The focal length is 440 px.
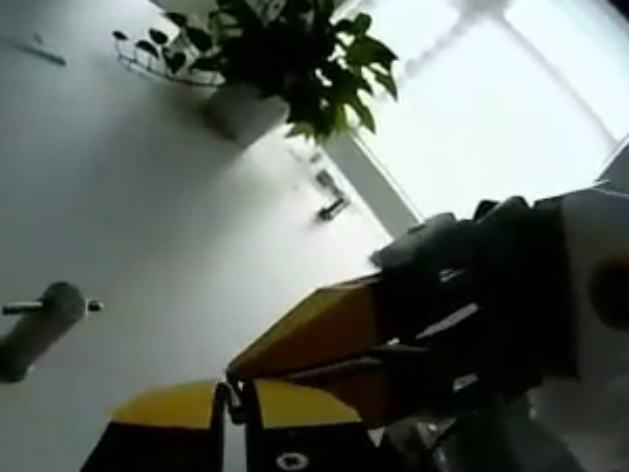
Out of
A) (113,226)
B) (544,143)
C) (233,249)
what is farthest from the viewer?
(544,143)

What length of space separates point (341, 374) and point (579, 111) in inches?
106.53

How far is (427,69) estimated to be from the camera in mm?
2461

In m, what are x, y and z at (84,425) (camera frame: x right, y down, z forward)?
(-0.117, 0.106, 0.200)

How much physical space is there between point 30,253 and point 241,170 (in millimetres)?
517

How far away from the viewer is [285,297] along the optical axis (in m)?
0.546

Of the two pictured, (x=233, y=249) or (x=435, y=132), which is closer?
(x=233, y=249)

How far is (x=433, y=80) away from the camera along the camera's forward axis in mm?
2452

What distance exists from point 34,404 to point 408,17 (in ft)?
9.195

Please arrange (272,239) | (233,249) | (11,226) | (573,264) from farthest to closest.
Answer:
(272,239) → (233,249) → (11,226) → (573,264)

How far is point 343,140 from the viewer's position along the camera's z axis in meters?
2.536

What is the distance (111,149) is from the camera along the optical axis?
1.343 feet

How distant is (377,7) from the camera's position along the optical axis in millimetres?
2531

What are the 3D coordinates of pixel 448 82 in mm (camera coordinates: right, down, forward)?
(816, -869, 2430)

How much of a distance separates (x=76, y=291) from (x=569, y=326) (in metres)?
0.203

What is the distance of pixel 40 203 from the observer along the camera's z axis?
27.2 cm

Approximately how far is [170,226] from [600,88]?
2.701 m

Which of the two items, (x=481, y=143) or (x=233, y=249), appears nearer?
(x=233, y=249)

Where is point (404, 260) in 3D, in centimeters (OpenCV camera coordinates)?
(3.1, 0.8, 14.9)

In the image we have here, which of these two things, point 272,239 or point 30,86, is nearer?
point 30,86

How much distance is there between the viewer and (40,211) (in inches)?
10.56

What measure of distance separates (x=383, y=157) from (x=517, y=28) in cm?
118.5

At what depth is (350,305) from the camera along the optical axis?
136mm
